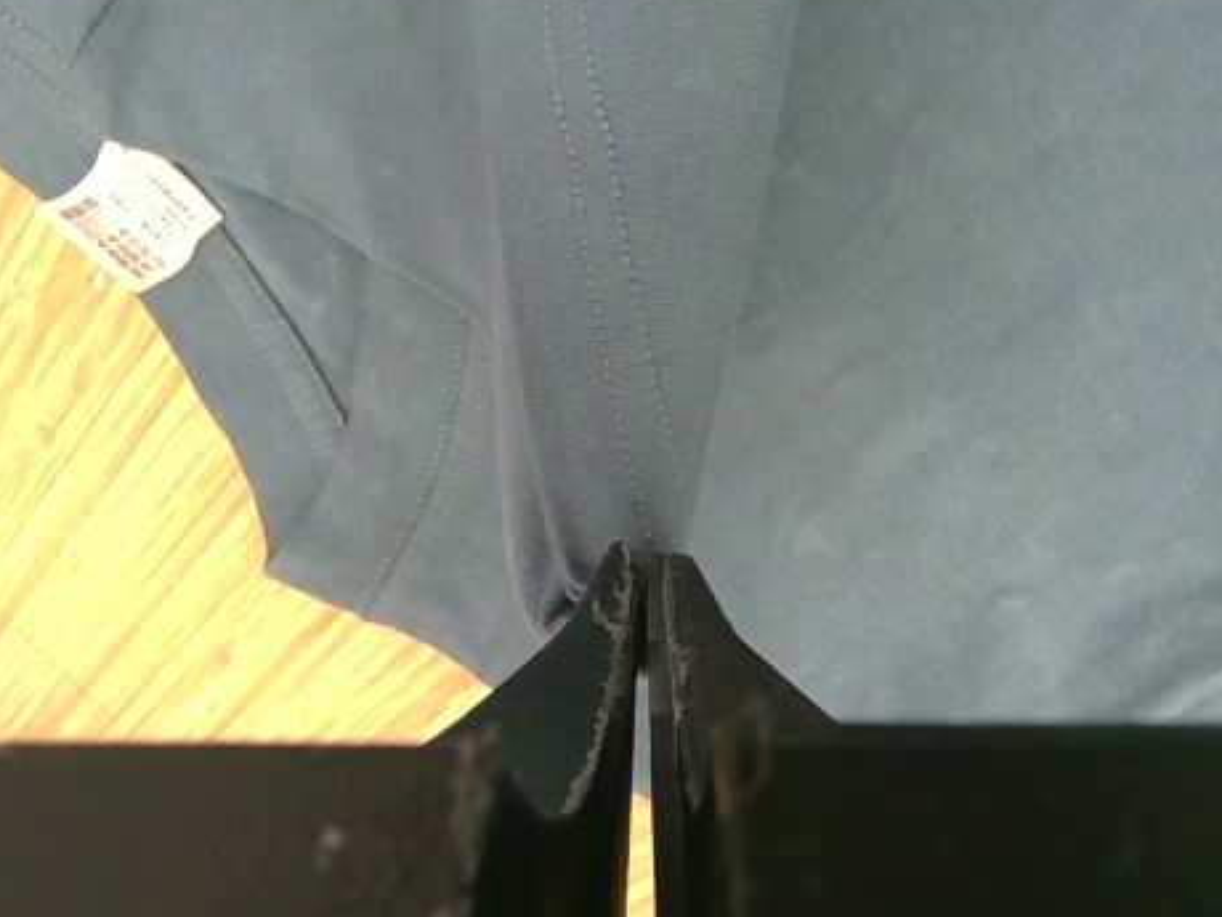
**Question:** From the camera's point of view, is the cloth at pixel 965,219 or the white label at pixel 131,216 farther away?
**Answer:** The white label.

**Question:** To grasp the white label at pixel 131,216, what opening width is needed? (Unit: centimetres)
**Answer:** 2.7 centimetres.

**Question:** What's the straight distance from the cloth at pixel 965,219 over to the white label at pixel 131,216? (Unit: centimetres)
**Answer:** 17.2 centimetres.

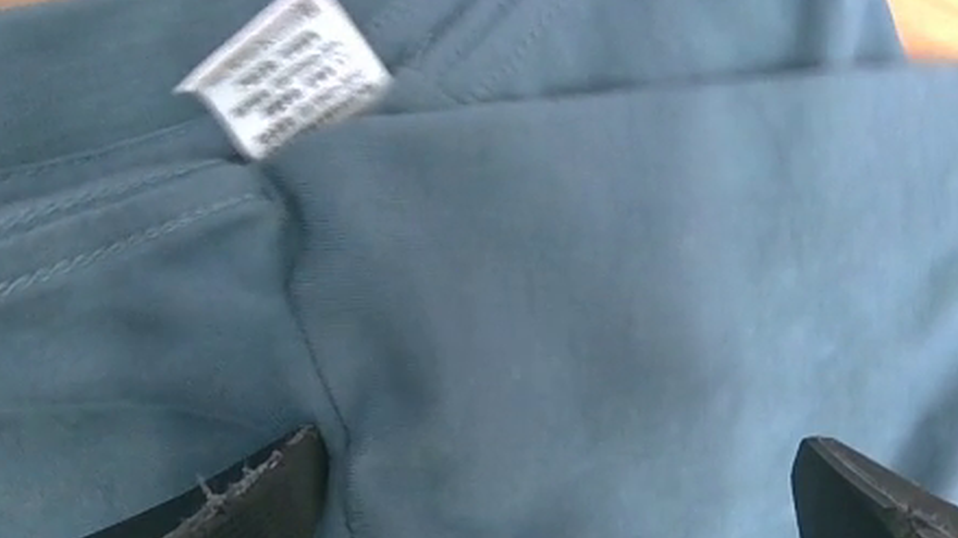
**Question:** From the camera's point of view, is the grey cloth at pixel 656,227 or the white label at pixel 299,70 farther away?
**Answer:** The grey cloth.

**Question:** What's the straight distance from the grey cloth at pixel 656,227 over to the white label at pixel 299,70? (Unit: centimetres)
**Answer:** 7.1 centimetres.

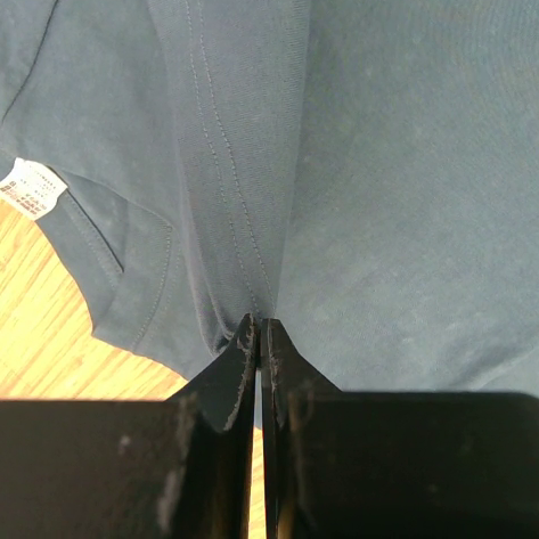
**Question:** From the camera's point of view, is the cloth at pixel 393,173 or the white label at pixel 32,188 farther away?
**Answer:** The white label.

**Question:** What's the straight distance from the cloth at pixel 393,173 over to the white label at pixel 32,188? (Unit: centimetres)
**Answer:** 17.7 centimetres.

